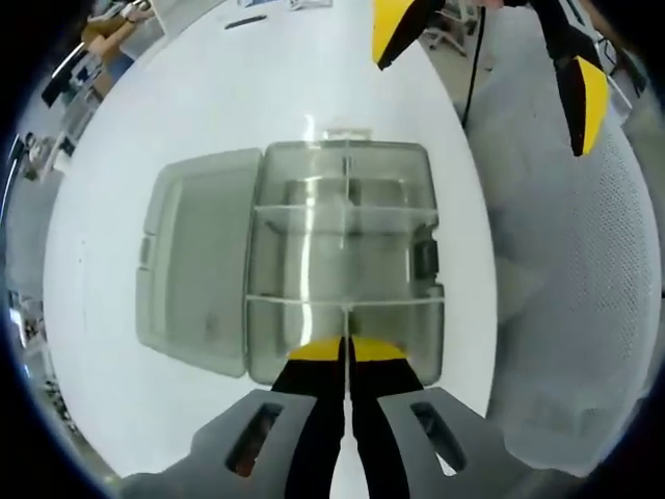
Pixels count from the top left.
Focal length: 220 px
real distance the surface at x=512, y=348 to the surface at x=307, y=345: 20.9 cm.
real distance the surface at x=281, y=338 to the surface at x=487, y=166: 27.0 cm.
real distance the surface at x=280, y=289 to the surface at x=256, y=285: 3.6 cm.
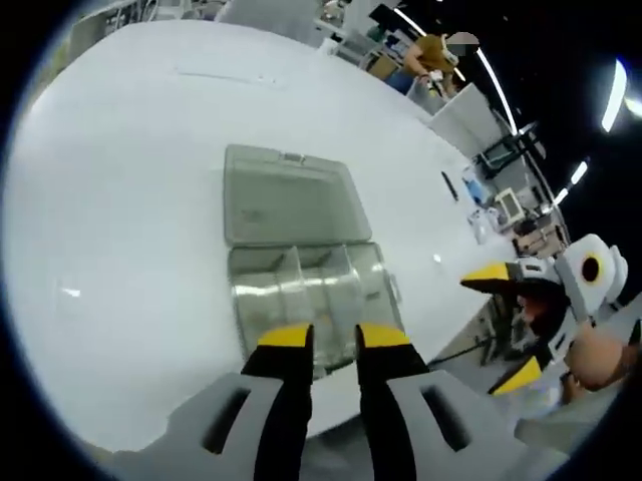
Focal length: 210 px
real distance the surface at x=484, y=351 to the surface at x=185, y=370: 321.0 cm.
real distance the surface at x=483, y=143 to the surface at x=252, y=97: 160.8 cm.
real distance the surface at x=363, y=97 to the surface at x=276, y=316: 71.0 cm.
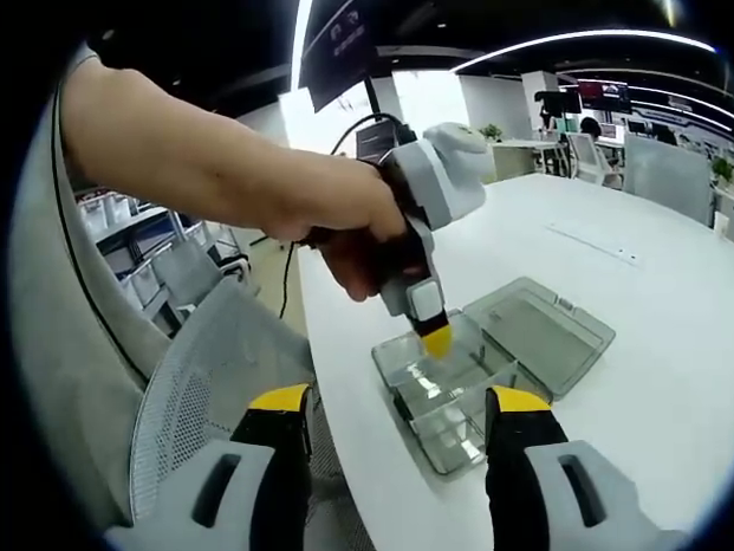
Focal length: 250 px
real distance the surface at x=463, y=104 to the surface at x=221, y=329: 553.8 cm.
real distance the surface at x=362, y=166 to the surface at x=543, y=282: 35.0 cm.
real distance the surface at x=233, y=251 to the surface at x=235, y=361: 374.9 cm.
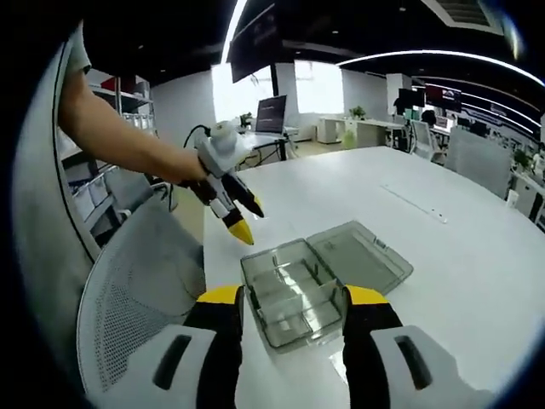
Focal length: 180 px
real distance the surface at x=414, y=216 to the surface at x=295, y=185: 40.3 cm.
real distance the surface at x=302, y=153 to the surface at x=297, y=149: 42.7 cm.
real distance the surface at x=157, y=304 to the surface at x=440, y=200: 79.1 cm.
